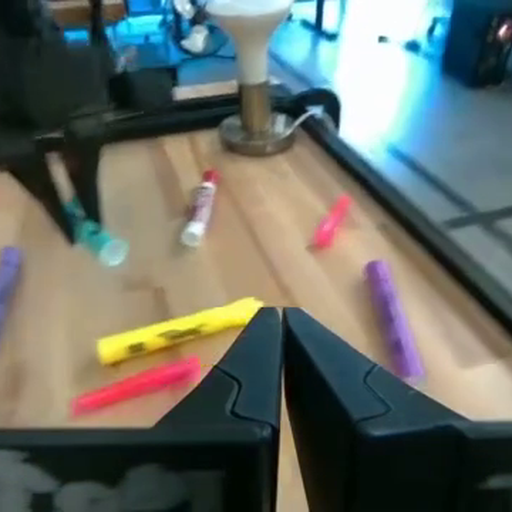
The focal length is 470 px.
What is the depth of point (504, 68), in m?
3.060
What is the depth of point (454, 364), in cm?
31.6
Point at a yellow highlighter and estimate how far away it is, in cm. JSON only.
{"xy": [124, 346], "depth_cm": 31.8}
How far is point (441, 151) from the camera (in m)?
2.418
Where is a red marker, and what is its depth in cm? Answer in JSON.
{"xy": [147, 383], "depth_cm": 30.3}
